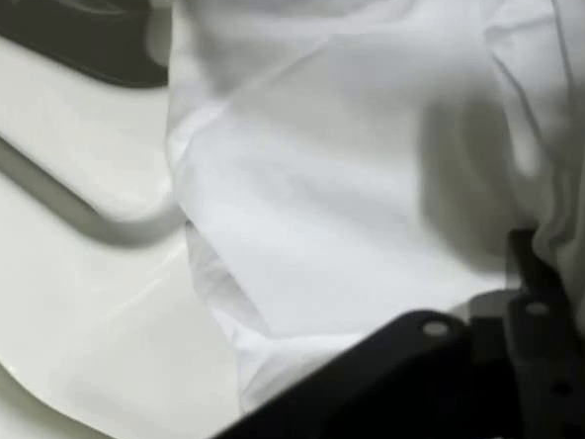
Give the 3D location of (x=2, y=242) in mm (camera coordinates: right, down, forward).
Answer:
(-128, 10, 359)

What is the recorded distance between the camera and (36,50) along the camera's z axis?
13.58 inches

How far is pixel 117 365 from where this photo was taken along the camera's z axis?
37.7cm

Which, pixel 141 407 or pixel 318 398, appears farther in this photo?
pixel 141 407

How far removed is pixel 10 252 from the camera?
0.36 meters

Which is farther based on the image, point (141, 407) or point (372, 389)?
point (141, 407)

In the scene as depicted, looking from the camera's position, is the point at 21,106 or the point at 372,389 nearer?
the point at 372,389

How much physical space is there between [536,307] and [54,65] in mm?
280

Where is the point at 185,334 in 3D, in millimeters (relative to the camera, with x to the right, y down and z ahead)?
(-50, 55, 369)

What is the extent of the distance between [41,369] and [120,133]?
122 mm

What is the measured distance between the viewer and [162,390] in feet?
1.28

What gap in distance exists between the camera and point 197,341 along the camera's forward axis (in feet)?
1.22

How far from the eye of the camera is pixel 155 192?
0.34m

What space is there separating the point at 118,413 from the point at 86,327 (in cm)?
5.8

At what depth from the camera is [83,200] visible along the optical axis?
1.157 ft

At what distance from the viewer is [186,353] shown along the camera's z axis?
0.38m

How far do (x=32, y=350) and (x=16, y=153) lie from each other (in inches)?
3.66
